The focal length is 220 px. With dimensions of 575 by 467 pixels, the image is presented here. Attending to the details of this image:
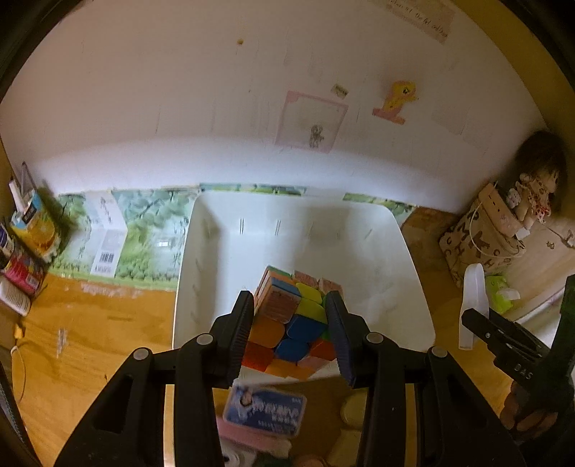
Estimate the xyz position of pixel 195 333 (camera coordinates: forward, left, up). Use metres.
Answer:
(0.247, 0.118, -0.120)

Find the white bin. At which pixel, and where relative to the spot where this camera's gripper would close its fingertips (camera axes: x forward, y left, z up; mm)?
(383, 257), offset (224, -165, 5)

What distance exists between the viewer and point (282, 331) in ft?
0.357

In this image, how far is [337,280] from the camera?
13.82 inches

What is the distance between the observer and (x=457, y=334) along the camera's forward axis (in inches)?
12.75

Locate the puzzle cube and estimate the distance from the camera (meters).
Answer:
(296, 319), 0.106 meters

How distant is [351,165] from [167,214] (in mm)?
289

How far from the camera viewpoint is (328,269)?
35.9 centimetres

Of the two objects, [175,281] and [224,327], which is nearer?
[224,327]

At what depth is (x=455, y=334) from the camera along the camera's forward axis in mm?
323

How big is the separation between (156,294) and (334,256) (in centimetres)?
29.5

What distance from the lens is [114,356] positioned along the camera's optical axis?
204 millimetres

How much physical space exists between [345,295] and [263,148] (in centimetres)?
24.9

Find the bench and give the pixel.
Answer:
(90,341)

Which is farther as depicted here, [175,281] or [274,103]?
[175,281]

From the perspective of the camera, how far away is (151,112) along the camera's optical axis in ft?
0.600

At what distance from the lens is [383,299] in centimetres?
34.0

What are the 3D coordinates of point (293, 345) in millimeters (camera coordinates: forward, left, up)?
(110, -3, -57)

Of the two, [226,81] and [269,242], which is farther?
[269,242]

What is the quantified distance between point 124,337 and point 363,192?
421mm
